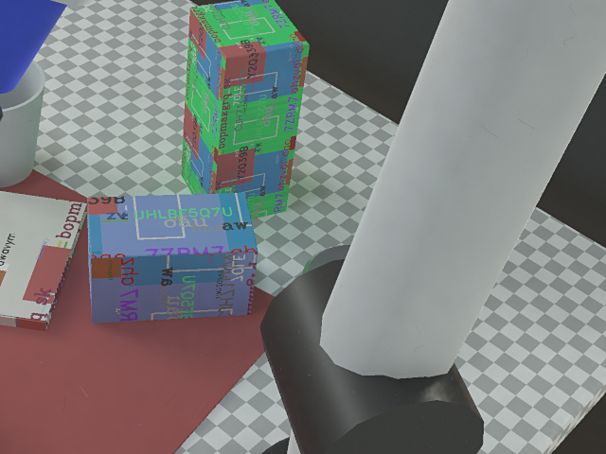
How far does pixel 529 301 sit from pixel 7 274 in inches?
17.00

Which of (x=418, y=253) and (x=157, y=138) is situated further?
(x=157, y=138)

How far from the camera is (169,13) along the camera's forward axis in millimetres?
1212

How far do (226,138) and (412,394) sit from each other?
1.244 feet

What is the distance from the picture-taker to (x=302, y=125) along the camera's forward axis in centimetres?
109.3

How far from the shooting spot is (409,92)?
113.8 cm

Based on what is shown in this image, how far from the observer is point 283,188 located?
975 mm

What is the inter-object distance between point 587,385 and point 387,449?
0.337 meters

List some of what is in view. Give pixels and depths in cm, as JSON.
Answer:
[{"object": "box", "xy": [242, 102], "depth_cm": 88.8}]

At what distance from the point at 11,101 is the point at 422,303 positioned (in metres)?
0.557

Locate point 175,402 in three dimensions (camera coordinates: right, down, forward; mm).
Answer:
(-94, 129, 823)

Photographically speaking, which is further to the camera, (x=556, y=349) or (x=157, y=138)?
(x=157, y=138)

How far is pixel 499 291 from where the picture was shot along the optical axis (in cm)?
95.3

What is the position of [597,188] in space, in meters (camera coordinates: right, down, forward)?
(0.273, -0.036, 1.038)

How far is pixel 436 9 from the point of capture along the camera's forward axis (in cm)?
106.6

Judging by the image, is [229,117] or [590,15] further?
[229,117]

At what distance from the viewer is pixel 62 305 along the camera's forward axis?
88.1 centimetres

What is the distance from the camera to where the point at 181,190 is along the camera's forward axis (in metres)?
1.002
